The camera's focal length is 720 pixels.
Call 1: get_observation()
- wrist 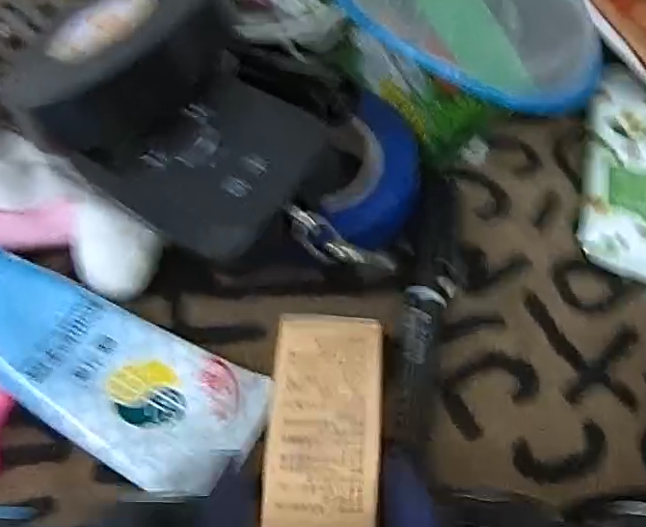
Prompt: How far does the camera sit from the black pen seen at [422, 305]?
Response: 206 mm

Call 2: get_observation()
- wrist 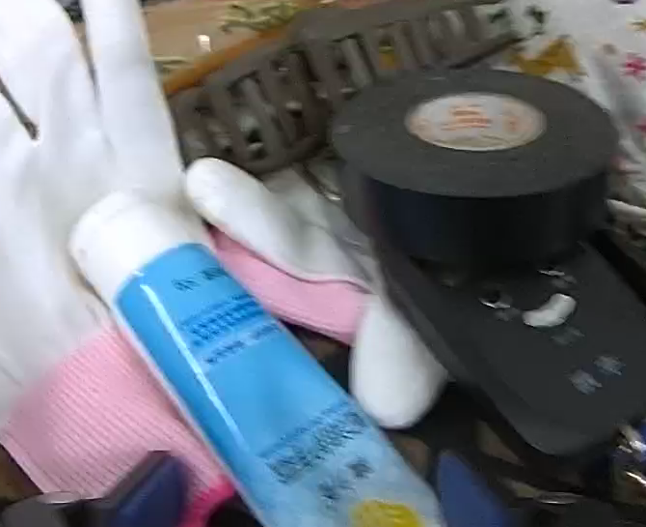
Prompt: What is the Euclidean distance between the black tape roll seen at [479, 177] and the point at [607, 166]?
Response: 34 mm

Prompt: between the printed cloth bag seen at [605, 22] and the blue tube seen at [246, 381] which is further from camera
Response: The printed cloth bag

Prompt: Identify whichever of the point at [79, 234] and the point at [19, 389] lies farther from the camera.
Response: The point at [79, 234]

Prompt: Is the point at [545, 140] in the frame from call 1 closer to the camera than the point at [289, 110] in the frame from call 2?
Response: No

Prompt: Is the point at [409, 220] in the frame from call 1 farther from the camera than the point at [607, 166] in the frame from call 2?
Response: Yes

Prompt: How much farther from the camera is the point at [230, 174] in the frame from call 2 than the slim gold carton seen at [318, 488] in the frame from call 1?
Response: 71 mm

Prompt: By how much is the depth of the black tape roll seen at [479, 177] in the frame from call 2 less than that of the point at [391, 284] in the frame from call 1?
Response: 54 mm

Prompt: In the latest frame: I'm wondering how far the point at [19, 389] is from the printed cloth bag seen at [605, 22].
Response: 199 mm

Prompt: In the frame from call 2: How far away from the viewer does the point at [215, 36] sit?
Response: 246 mm

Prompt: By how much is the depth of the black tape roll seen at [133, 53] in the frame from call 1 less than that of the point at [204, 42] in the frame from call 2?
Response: 58 mm

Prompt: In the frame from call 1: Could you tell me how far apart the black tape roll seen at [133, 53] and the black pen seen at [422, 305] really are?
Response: 107 mm

